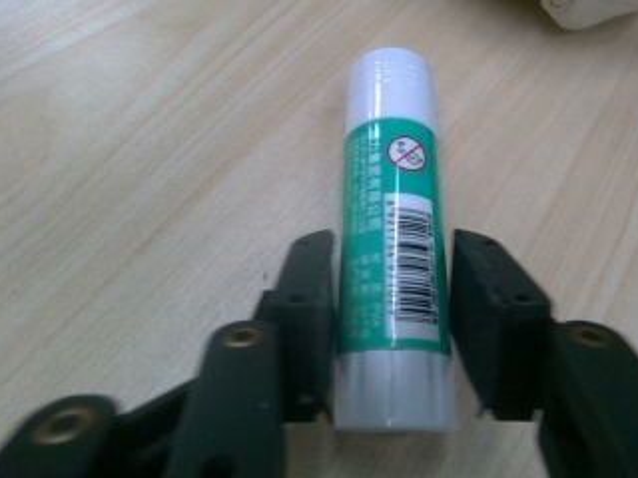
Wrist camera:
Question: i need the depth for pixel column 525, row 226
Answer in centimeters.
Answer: Approximately 12.6 cm.

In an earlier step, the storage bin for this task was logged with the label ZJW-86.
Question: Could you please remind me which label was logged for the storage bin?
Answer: ZJW-86

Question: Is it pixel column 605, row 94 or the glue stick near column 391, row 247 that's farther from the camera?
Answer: Pixel column 605, row 94 is more distant.

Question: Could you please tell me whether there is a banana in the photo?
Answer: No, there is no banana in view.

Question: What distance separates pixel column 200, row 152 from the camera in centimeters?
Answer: I'd say 13.2 cm.

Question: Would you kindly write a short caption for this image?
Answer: A gripper is positioned around a glue stick on a wooden surface.

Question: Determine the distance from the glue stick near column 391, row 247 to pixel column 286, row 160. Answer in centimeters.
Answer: Roughly 5.9 cm.

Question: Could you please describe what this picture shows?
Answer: A green and white glue stick with a barcode on its label lies on a light wood-grain surface between the black jaws of a gripper, with part of a pale object at the top right corner.

